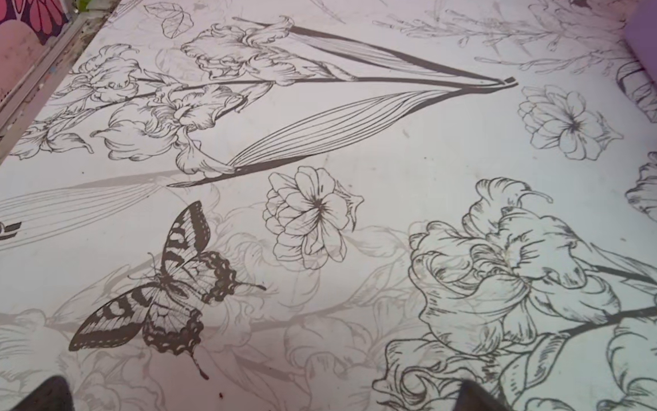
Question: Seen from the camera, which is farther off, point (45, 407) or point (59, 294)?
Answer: point (59, 294)

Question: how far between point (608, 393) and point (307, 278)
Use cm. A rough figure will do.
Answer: ~13 cm

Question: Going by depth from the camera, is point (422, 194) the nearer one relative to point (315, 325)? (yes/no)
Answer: no

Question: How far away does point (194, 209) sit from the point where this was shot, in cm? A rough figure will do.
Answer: ~21 cm

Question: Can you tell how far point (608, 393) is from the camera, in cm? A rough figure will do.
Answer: ~18 cm

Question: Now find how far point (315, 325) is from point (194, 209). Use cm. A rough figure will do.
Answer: ~9 cm

